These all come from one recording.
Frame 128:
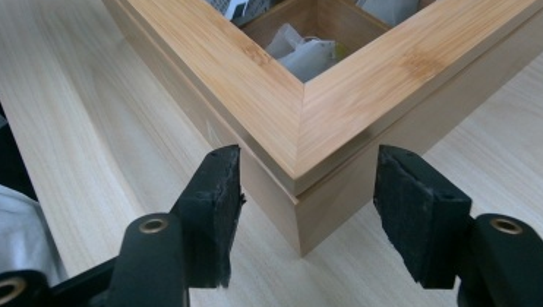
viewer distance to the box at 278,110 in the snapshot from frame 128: 9.5 centimetres
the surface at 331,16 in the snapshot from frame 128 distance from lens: 15.3 centimetres
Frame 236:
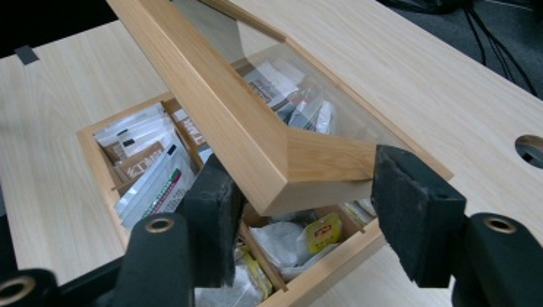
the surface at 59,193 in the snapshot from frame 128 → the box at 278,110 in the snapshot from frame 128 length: 17.0 centimetres
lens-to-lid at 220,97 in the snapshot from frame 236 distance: 8.7 centimetres
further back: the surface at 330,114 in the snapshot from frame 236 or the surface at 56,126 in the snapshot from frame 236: the surface at 56,126 in the snapshot from frame 236
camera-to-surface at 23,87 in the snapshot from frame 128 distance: 24.8 centimetres
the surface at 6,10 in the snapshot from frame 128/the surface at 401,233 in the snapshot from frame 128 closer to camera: the surface at 401,233 in the snapshot from frame 128
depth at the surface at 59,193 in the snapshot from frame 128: 19.7 centimetres
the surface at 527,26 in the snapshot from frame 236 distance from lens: 153.4 centimetres
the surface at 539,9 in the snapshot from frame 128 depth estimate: 13.0 centimetres
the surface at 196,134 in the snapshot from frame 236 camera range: 32.0 centimetres
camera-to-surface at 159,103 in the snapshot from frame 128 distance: 22.5 centimetres
